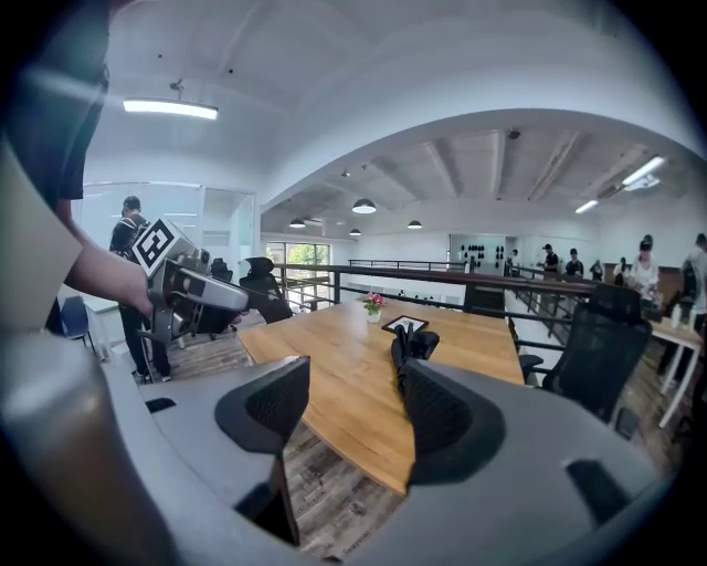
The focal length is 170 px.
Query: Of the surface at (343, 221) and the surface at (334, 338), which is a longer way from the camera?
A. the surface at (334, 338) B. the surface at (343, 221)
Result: B
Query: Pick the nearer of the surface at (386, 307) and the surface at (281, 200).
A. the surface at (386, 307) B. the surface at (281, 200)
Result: A
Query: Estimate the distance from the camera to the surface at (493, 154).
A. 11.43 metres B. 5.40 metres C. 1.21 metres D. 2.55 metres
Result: D
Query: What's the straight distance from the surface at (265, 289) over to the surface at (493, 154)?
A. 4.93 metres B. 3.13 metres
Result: A
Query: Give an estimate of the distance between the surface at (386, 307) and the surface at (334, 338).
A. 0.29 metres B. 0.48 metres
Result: B
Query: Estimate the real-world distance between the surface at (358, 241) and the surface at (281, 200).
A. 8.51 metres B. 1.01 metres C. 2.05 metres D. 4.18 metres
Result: D
